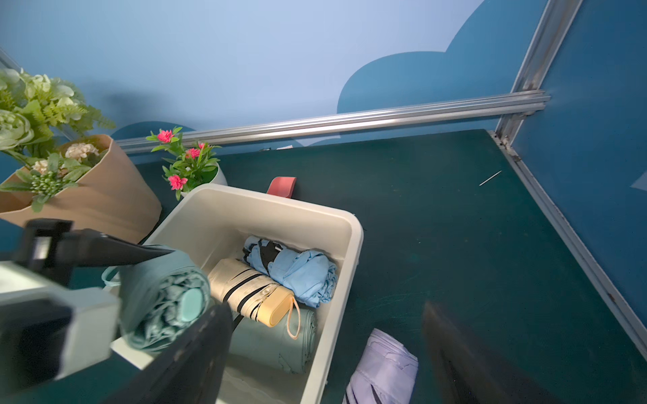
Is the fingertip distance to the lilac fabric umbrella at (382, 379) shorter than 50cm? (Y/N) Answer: Y.
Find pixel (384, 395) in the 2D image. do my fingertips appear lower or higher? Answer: Higher.
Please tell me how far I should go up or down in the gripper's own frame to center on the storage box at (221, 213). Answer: Down: 12.4cm.
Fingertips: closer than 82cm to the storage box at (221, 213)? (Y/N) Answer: Y.
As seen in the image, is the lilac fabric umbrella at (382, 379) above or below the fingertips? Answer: Below.
